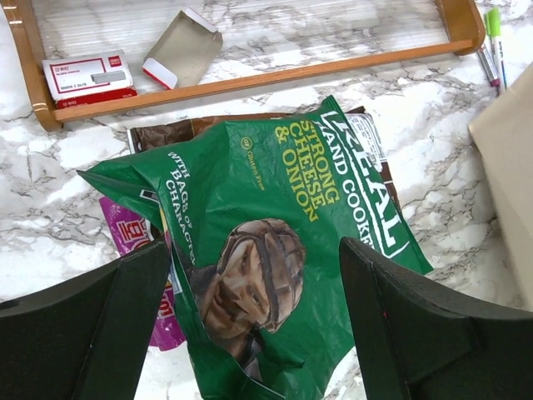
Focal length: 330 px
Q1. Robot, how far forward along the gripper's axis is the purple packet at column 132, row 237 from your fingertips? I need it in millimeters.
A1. approximately 60 mm

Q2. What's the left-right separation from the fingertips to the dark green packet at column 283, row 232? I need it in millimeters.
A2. 17 mm to the right

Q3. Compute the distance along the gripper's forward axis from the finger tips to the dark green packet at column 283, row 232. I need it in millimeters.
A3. approximately 50 mm

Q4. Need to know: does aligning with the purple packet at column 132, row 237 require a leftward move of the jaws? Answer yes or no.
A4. yes

